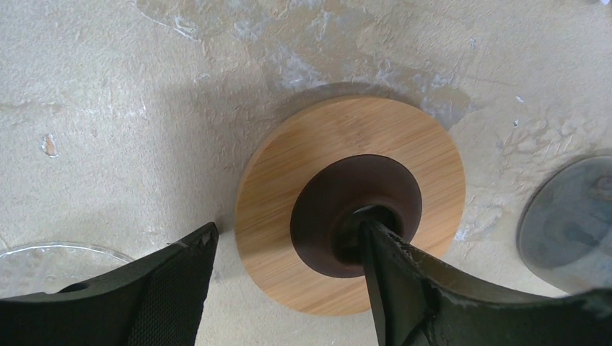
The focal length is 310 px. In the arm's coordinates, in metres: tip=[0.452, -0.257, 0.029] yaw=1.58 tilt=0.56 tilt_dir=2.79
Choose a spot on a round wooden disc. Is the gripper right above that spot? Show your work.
Round wooden disc: at (351, 125)
Going straight down, the gripper lands at: (294, 228)
Error right in the picture ≈ 0.025 m
Error up in the picture ≈ 0.049 m
Picture right, in the arm's axes = (cos(yaw), sin(yaw)) = (cos(1.58), sin(1.58)) = (-0.009, 1.000)
Picture up, in the arm's axes = (-sin(yaw), cos(yaw)) = (-1.000, -0.009)
Move = error right × picture right + error up × picture up = 0.025 × (-0.009, 1.000) + 0.049 × (-1.000, -0.009) = (-0.049, 0.025) m
Goal = tip + move = (0.452, -0.257) + (-0.049, 0.025) = (0.403, -0.232) m
Distance to move = √((-0.049)² + 0.025²) = 0.055 m
Lined up (within 0.02 m)? 0.055 ≥ 0.02, so no
